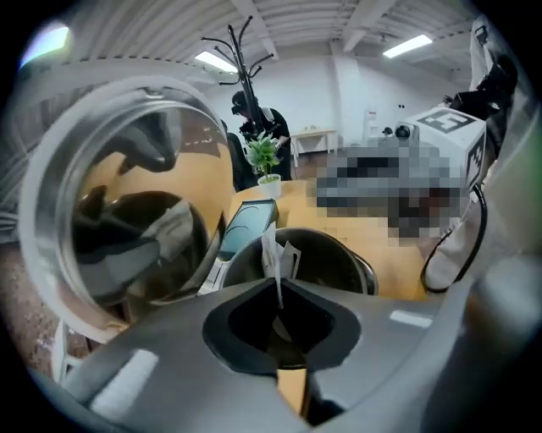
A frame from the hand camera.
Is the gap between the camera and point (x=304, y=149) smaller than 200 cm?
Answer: No.
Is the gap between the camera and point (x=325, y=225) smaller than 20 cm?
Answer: No.
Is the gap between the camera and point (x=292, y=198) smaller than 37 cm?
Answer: No.
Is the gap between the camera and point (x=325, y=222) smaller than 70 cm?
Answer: Yes.
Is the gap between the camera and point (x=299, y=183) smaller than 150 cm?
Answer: Yes.
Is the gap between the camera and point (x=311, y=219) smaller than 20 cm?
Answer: No.
